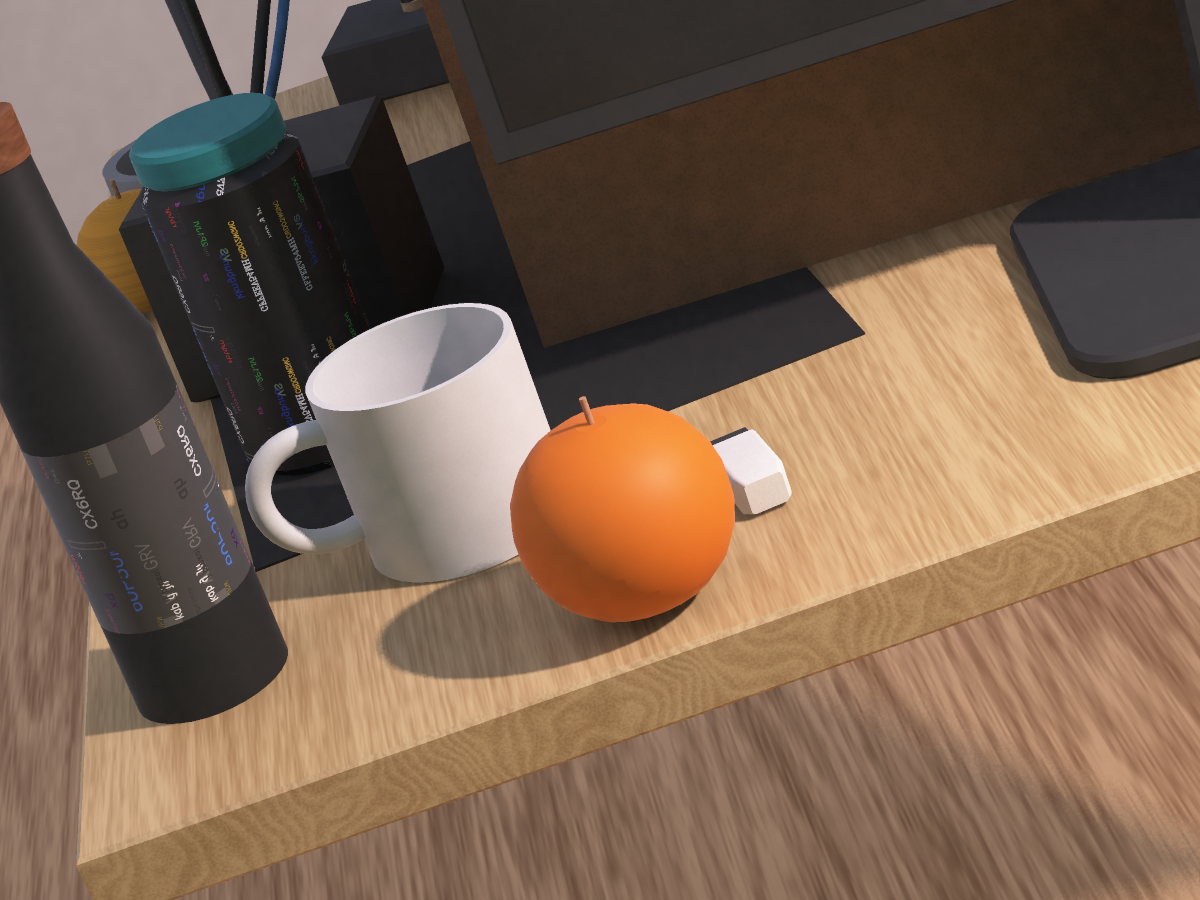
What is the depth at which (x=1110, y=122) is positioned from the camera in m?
1.22

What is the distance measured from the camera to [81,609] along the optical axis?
2.78m

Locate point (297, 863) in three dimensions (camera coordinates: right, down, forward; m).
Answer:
(-0.236, 0.322, 2.248)

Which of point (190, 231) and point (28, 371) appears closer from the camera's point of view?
point (28, 371)

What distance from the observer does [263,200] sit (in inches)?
45.71

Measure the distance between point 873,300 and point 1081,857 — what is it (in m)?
0.85

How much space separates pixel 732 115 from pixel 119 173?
49.7 centimetres

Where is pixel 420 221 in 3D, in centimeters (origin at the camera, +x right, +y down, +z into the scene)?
(-8.4, -10.7, 135.1)

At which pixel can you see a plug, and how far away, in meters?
(752, 471), 1.056 meters

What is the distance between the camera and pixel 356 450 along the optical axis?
1074 mm

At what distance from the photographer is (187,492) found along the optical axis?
40.48 inches

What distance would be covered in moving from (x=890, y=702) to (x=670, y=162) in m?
1.03

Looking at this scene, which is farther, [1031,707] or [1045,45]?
[1031,707]

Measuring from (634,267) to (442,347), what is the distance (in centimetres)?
13.8

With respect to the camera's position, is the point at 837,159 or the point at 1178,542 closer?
the point at 1178,542

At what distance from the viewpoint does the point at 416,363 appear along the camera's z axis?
1.14 metres

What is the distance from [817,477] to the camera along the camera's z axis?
1073 mm

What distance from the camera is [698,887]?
6.731 feet
